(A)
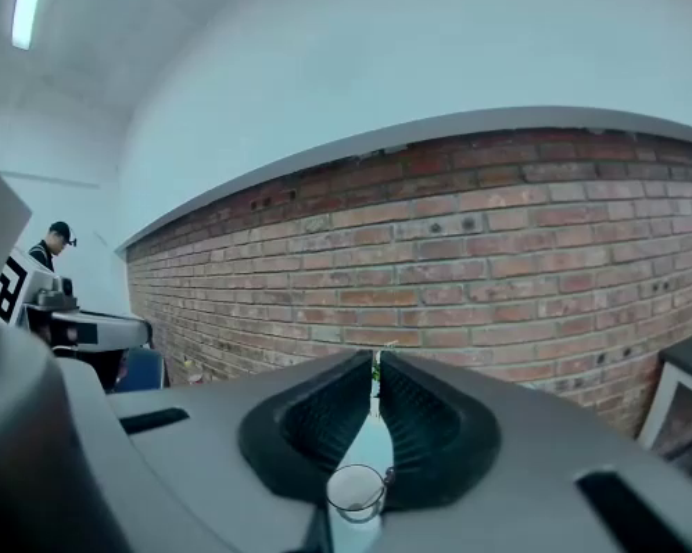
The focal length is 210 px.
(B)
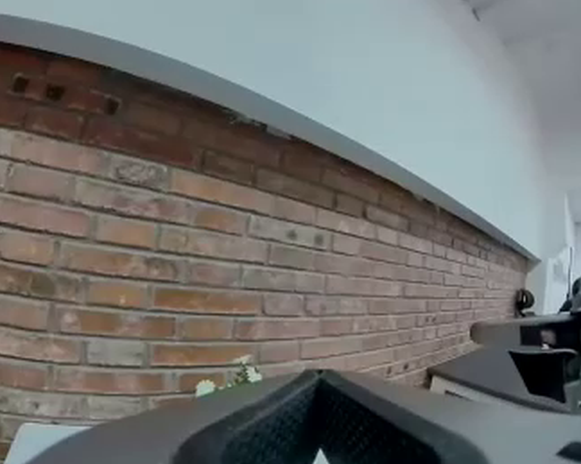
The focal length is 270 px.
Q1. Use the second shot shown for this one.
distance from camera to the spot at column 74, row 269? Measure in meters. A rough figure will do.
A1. 0.42 meters.

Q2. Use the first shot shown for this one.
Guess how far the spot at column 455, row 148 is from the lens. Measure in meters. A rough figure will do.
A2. Maybe 0.43 meters.

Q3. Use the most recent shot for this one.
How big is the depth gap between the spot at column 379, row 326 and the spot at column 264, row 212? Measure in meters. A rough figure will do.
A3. The spot at column 379, row 326 is 0.20 meters farther back.

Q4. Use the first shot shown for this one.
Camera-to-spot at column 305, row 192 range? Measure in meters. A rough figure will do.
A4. Approximately 0.64 meters.

